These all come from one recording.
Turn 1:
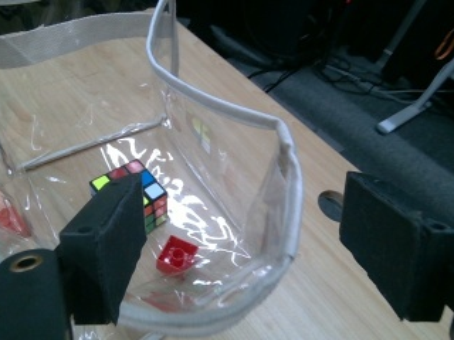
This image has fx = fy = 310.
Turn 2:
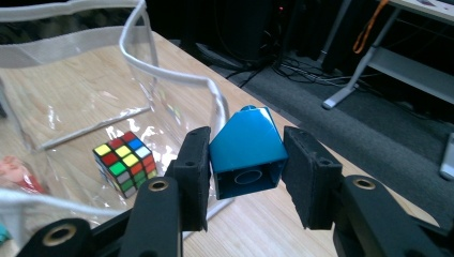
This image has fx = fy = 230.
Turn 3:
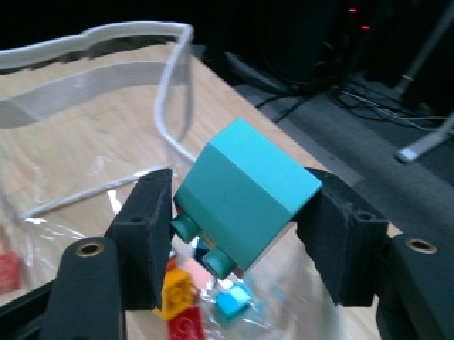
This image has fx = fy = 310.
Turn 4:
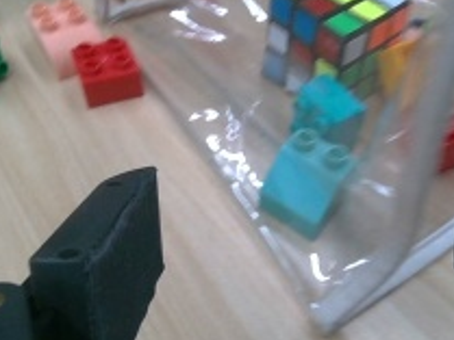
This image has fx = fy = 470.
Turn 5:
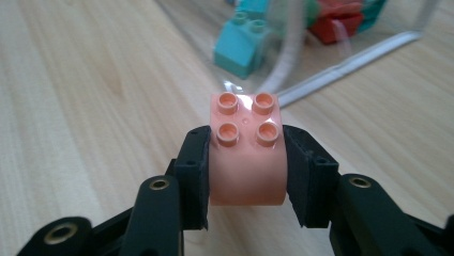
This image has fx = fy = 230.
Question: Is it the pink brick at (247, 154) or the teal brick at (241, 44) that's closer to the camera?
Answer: pink brick

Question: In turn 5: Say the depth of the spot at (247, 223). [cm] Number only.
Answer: 12.5

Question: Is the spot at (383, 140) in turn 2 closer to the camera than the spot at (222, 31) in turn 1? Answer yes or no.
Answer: yes

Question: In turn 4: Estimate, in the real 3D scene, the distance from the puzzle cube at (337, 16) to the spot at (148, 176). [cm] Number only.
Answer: 17.0

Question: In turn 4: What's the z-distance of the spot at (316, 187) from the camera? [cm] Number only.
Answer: 20.4

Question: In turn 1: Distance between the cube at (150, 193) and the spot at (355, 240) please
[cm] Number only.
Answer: 23.4

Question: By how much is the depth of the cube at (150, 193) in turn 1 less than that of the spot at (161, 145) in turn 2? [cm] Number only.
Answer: 9.6

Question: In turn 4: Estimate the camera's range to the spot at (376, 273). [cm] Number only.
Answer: 16.5

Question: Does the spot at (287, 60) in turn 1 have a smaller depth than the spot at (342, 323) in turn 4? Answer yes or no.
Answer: no

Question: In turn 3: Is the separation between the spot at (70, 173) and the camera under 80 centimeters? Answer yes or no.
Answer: yes

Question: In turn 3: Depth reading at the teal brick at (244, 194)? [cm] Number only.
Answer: 8.4

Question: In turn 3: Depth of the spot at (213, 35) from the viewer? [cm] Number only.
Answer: 168.3

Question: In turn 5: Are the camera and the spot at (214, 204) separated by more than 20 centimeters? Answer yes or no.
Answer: no

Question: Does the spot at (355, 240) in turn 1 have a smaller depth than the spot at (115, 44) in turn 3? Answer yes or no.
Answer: yes

